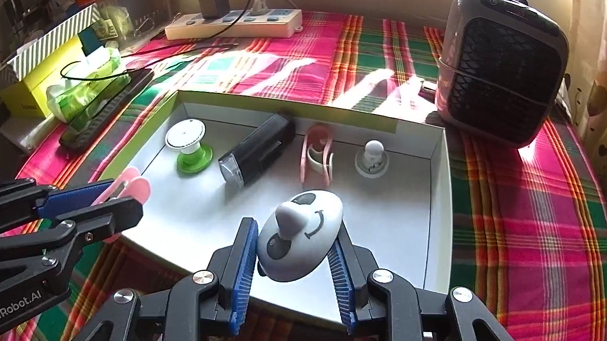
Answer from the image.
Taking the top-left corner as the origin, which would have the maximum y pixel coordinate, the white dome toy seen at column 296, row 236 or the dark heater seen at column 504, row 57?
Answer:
the white dome toy
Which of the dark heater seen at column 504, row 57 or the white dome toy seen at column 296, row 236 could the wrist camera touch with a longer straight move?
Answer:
the dark heater
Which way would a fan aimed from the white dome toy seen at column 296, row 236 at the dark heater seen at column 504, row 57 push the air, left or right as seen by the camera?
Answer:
right
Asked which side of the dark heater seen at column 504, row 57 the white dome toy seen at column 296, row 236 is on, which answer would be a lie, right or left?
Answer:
right
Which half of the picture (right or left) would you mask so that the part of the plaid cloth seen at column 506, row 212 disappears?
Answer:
right
